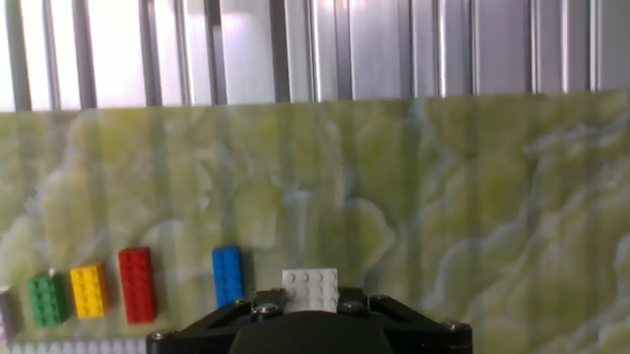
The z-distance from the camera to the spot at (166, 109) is 27.9 cm.
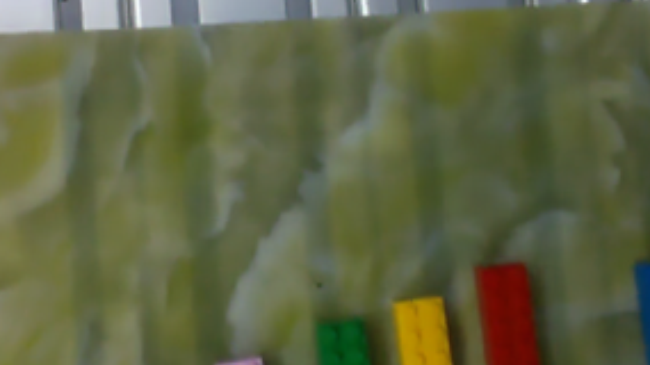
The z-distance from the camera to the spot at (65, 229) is 35.2 cm.
